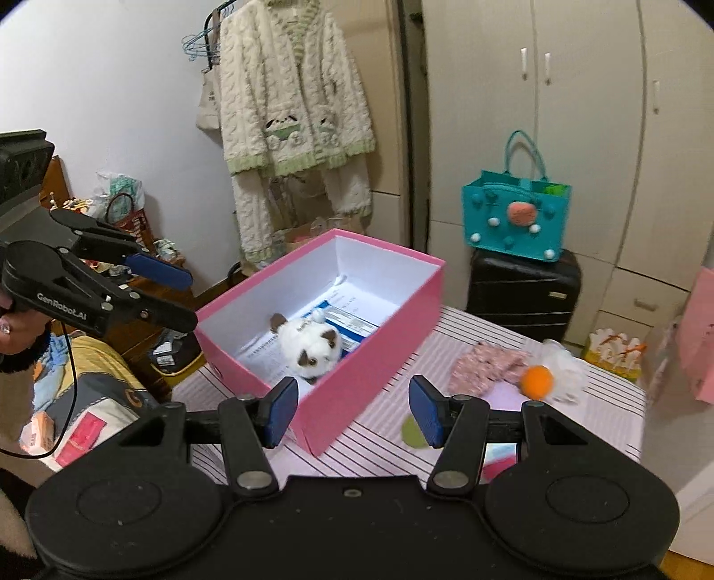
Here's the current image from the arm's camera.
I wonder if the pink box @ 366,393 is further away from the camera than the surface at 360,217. No
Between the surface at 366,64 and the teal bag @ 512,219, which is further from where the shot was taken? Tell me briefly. The surface at 366,64, I'd say.
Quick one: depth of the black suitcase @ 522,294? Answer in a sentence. It's roughly 89.3 centimetres from the lens.
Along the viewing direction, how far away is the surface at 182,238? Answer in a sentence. It's 144.7 centimetres away.
